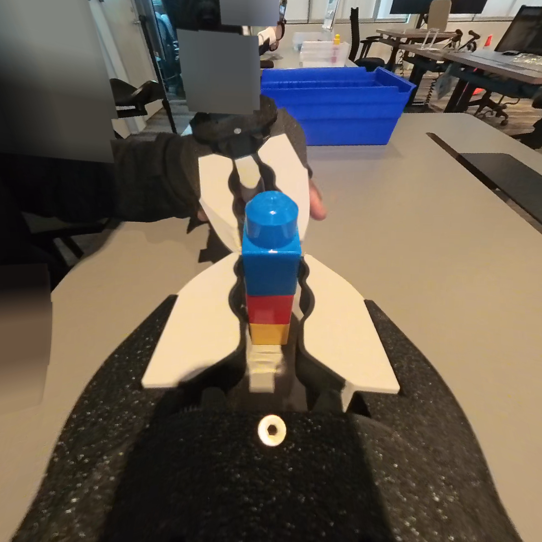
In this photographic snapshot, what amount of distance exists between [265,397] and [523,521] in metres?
0.163

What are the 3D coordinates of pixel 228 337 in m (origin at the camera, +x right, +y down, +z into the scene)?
(-0.014, 0.022, 0.074)

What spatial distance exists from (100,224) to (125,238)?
153mm

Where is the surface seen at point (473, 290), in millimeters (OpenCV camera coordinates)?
(212, 21, 238)

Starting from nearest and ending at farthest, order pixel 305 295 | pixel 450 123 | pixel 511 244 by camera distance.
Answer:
pixel 305 295 < pixel 511 244 < pixel 450 123

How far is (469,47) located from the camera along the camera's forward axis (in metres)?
2.426

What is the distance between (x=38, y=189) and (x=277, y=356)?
35.0cm

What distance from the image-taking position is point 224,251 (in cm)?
28.2

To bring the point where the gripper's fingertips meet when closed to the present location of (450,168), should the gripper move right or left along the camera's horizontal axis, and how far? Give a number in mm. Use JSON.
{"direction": "right", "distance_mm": 332}

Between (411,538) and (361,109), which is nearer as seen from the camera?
(411,538)

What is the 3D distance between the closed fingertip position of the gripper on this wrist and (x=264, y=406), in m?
0.116

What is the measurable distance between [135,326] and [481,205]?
1.587 ft

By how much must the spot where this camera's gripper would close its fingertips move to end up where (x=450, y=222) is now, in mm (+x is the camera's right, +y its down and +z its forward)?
(249, -56, 171)

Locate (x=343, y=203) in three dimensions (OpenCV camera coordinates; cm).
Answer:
(11.2, -10.3, 34.8)

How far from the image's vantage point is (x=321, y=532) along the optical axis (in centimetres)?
3.6

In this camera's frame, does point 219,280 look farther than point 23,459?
No

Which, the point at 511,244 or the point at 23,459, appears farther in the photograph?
the point at 511,244

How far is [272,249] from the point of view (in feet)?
0.381

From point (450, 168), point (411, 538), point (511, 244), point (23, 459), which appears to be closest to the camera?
point (411, 538)

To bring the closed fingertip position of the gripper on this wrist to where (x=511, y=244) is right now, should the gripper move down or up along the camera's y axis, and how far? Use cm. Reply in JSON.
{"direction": "up", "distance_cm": 2.3}

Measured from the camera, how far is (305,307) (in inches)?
4.04

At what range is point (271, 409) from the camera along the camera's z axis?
6.67 inches

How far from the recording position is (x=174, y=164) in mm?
280

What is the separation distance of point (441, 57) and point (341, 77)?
108.90 inches

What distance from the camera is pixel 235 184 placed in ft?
0.589

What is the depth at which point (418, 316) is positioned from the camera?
22.0 centimetres
